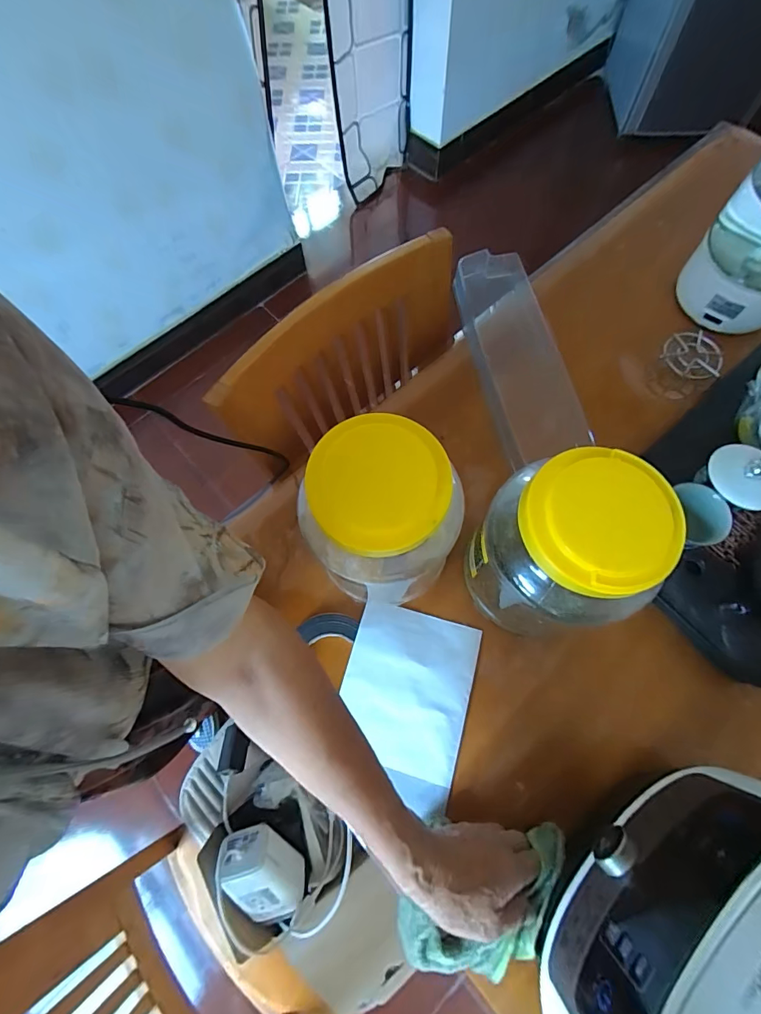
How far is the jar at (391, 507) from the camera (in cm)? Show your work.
Edges: (380, 412), (380, 602)
Physical size ≈ 19.3 cm
Size in the image = 602 − 412 = 190 px
Focal length ≈ 430 px
Depth = focal length × physical size / size in the image = 430 × 19.3 / 190 = 43.7 cm
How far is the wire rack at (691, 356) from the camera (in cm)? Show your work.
Edges: (659, 357), (723, 357)
Physical size ≈ 9.0 cm
Size in the image = 723 − 659 = 64 px
Depth = focal length × physical size / size in the image = 430 × 9.0 / 64 = 60.5 cm
